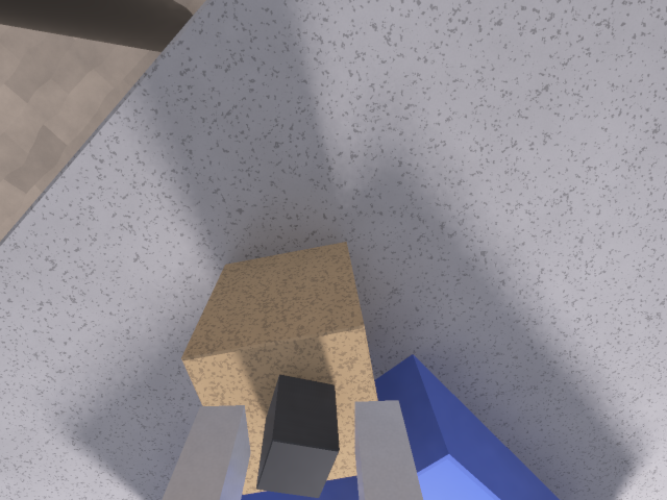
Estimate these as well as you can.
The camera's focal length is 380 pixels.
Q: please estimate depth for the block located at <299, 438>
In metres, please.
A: 0.120
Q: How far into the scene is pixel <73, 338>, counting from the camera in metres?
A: 0.224
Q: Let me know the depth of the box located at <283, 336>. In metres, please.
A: 0.139
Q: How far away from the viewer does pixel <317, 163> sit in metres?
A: 0.189
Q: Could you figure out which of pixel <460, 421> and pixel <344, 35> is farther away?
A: pixel <460, 421>
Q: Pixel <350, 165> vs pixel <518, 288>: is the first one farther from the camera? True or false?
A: False
